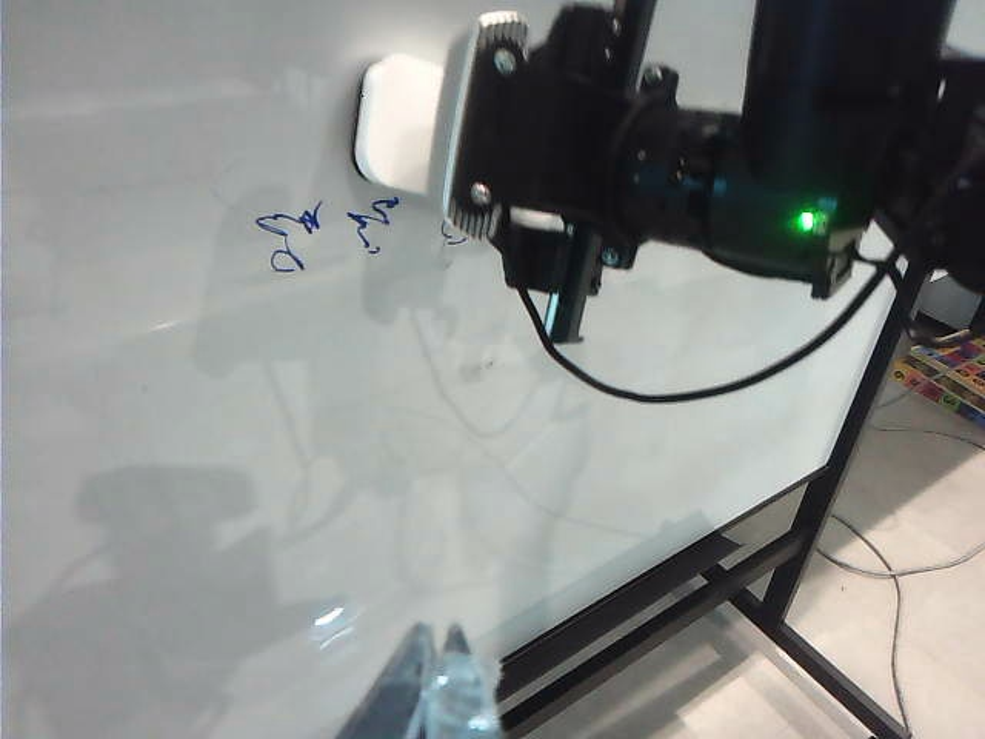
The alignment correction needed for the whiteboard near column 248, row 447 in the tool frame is 15cm to the left and 16cm down.
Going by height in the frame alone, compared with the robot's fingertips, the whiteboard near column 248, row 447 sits higher.
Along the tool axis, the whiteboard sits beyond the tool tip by 28cm.
